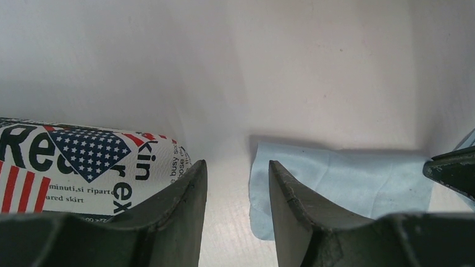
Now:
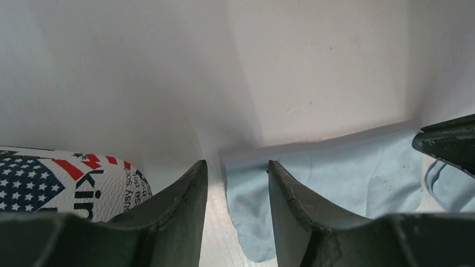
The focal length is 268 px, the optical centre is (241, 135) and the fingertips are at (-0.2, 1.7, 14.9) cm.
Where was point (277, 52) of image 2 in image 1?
[293, 53]
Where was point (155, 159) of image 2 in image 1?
[193, 133]
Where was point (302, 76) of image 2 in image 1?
[316, 73]
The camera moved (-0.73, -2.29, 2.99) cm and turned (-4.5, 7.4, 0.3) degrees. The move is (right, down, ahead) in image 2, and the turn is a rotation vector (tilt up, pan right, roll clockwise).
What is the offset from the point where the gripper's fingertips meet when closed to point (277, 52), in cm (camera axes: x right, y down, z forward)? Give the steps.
In image 1: (293, 53)
Lens distortion: small
With the camera's turn undone = (293, 53) rotated by (4.5, -7.4, -0.3) degrees = (258, 31)
Disparity in y = 31 − 52 = -21 px
Pixels from centre = 31 − 135 = -104 px
Depth = (focal length × move down − pixels from centre × move ahead) / disparity = (268 × (-2.29) − (-104) × 2.99) / (-21) = (-613.72 − (-310.96)) / (-21) = -302.76 / (-21) = 14.4 cm
Right of the camera = (x − centre x) × depth / focal length = (277 − 241) × 14.4 / 268 = 1.9 cm
Down from the camera = (y − centre y) × depth / focal length = (52 − 135) × 14.4 / 268 = -4.5 cm
From the fingertips = (right, down, depth) − fingertips = (1.9, -4.5, 14.4) − (-0.2, 1.7, 14.9) = (2.1, -6.2, -0.5) cm
Is that point where the fingertips would close? no
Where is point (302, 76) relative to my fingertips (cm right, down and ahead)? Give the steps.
In image 1: (316, 73)
Lens distortion: small
With the camera's turn undone = (316, 73) rotated by (4.5, -7.4, -0.3) degrees = (281, 52)
Disparity in y = 52 − 76 = -24 px
Pixels from centre = 52 − 135 = -83 px
Depth = (focal length × move down − pixels from centre × move ahead) / disparity = (268 × (-2.29) − (-83) × 2.99) / (-24) = (-613.72 − (-248.17)) / (-24) = -365.55 / (-24) = 15.2 cm
Right of the camera = (x − centre x) × depth / focal length = (302 − 241) × 15.2 / 268 = 3.5 cm
Down from the camera = (y − centre y) × depth / focal length = (76 − 135) × 15.2 / 268 = -3.3 cm
From the fingertips = (right, down, depth) − fingertips = (3.5, -3.3, 15.2) − (-0.2, 1.7, 14.9) = (3.7, -5.0, 0.3) cm
Is that point where the fingertips would close? no
